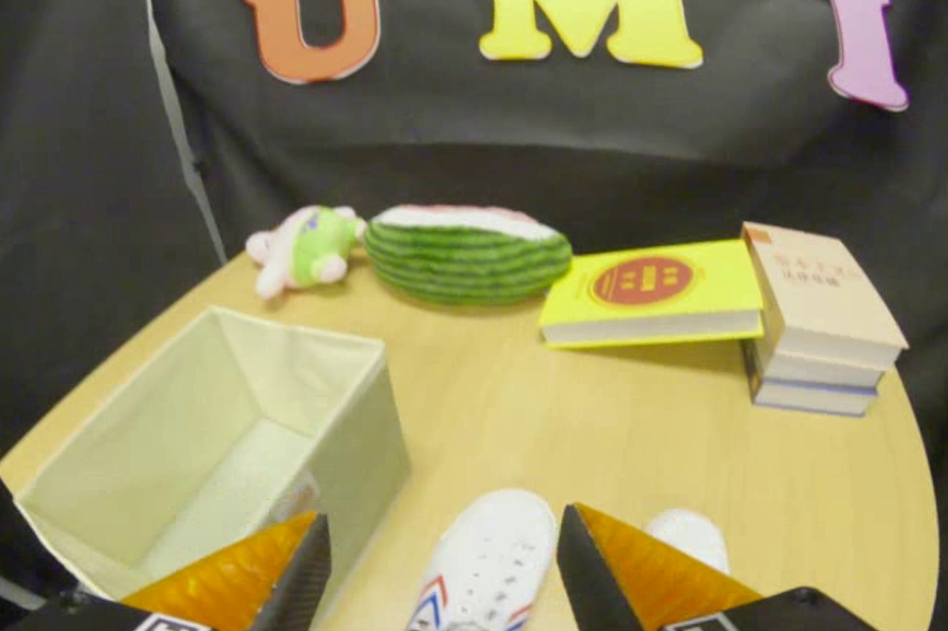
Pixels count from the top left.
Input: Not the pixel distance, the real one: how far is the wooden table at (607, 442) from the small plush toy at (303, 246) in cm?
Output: approximately 52.6 centimetres
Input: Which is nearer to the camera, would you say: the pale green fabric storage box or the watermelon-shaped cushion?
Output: the pale green fabric storage box
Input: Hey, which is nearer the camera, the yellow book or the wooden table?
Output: the wooden table
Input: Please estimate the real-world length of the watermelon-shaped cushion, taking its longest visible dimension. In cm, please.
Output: approximately 28.4 centimetres
